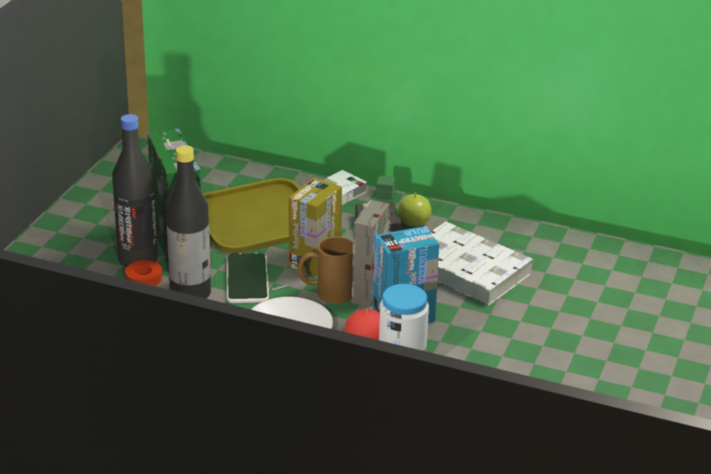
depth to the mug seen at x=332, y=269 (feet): 9.5
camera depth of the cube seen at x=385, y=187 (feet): 10.7
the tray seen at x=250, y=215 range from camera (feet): 10.5
